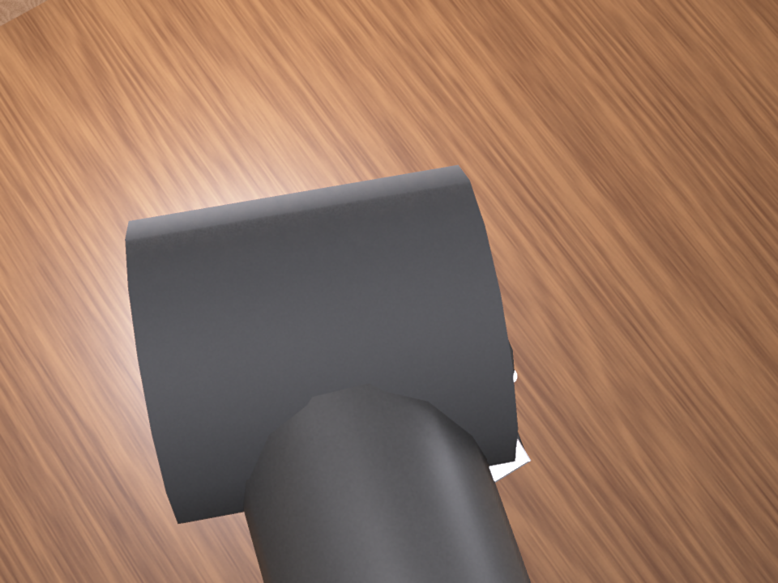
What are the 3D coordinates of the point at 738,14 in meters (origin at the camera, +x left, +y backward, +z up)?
(-0.224, -0.945, 0.178)

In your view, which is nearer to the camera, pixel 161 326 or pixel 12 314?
pixel 161 326

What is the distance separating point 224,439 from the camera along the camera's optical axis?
0.268 metres

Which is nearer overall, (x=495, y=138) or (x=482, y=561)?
(x=482, y=561)

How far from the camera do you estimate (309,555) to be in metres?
0.258

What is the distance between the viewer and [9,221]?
892mm

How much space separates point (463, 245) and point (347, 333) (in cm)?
2.7

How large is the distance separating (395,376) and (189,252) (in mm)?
45

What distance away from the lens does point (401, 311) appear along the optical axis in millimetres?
267

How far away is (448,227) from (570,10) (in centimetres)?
70.1

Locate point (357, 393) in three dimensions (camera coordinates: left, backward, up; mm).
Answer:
(6, -267, -18)

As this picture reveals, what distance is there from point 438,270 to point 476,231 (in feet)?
0.034

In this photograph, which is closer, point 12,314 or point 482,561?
point 482,561

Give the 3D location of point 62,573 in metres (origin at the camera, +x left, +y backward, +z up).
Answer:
(0.180, -0.815, -0.156)

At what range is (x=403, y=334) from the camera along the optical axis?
0.267 m

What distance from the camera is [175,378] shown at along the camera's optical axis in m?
0.264

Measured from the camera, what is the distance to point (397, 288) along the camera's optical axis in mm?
268

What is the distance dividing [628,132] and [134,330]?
68.5 centimetres

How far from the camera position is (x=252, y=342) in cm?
26.5

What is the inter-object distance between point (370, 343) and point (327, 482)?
0.086 feet

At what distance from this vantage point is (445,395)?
0.886 feet
